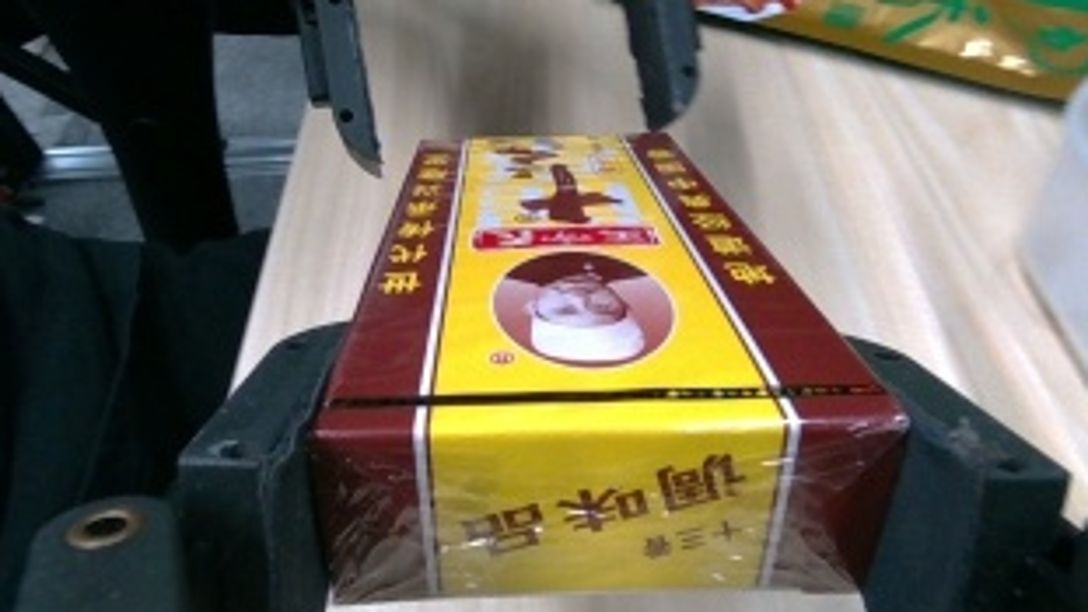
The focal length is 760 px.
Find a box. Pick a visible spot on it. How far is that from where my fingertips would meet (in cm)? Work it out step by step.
Where the fingertips would meet: pixel (566, 366), depth ≈ 11.2 cm
Box: pixel (606, 421), depth ≈ 7.2 cm
Ahead = object depth − fingertip depth = 7.2 − 11.2 = -4.0 cm
Right of the fingertips ≈ 0.1 cm
Down from the fingertips ≈ 0.3 cm
Total distance = √(ahead² + right² + down²) = √((-4.0)² + 0.1² + 0.3²) = 4.0 cm
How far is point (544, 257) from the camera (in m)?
0.111
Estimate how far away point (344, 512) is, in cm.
7.5
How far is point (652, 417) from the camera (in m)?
0.073
